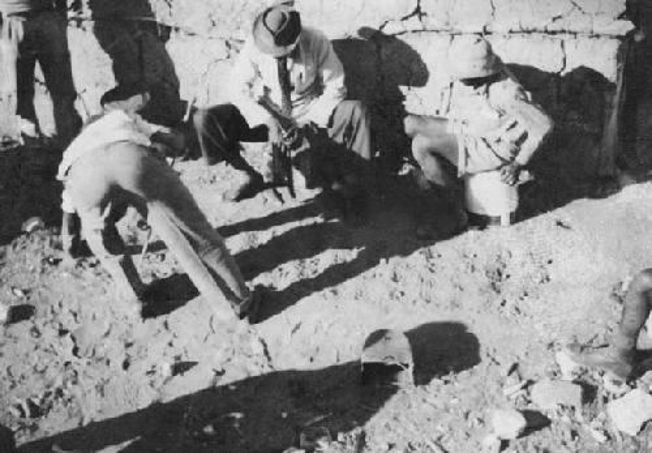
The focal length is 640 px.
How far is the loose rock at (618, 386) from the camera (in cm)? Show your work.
Edges: (602, 385), (630, 386)
True size ≈ 16.2 cm
Size in the image = sqrt((630 - 602)^2 + (386 - 385)^2) = 28 px
Distance = focal length * true size / size in the image = 640 * 16.2 / 28 = 370.3 cm
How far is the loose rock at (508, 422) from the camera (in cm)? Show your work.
Edges: (490, 424), (527, 424)
True size ≈ 20.7 cm
Size in the image = 527 - 490 = 37 px
Distance = focal length * true size / size in the image = 640 * 20.7 / 37 = 358.1 cm
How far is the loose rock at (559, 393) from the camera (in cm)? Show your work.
Edges: (530, 394), (582, 394)
True size ≈ 30.7 cm
Size in the image = 582 - 530 = 52 px
Distance = focal length * true size / size in the image = 640 * 30.7 / 52 = 377.8 cm
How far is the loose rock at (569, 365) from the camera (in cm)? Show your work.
Edges: (565, 350), (565, 380)
True size ≈ 17.9 cm
Size in the image = 380 - 350 = 30 px
Distance = focal length * true size / size in the image = 640 * 17.9 / 30 = 381.9 cm
